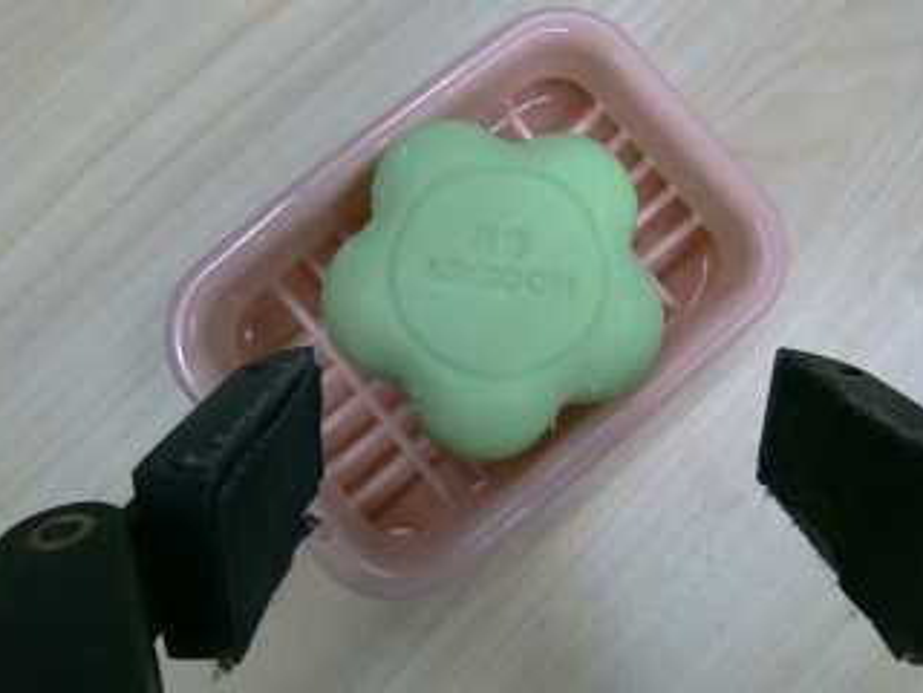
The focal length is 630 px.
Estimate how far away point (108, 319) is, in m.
0.16
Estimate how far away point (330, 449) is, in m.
0.15
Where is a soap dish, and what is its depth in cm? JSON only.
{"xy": [728, 218], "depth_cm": 14.5}
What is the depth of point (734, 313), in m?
0.14
